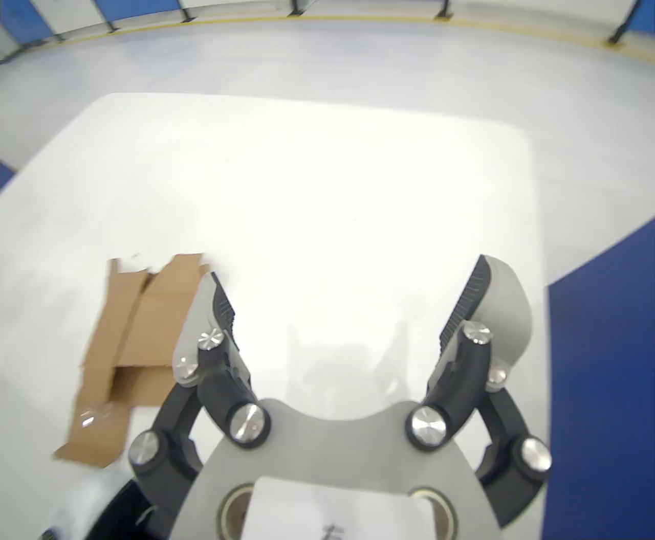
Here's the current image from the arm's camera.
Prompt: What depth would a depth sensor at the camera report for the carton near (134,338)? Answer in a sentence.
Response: In camera coordinates, the carton near (134,338) has a depth of 25.6 cm.

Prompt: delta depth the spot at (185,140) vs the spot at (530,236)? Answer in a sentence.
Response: The spot at (185,140) sits deeper in the scene than the spot at (530,236), by 17.2 cm.

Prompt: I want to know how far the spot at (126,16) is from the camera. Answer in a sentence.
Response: In this image, the depth of the spot at (126,16) is roughly 291.8 cm.

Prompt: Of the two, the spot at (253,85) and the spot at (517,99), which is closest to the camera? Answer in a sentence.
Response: Weighing the spot at (253,85) against the spot at (517,99) for camera distance, the nearer is the spot at (517,99).

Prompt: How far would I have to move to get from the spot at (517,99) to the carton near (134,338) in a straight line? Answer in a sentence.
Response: Taking depth into account, the spot at (517,99) and the carton near (134,338) are 206.7 cm apart.

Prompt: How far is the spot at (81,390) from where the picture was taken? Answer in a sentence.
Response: Measured from the camera, the spot at (81,390) is 24.2 cm away.

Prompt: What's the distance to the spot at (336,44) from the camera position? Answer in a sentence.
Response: Measured from the camera, the spot at (336,44) is 206.2 cm away.

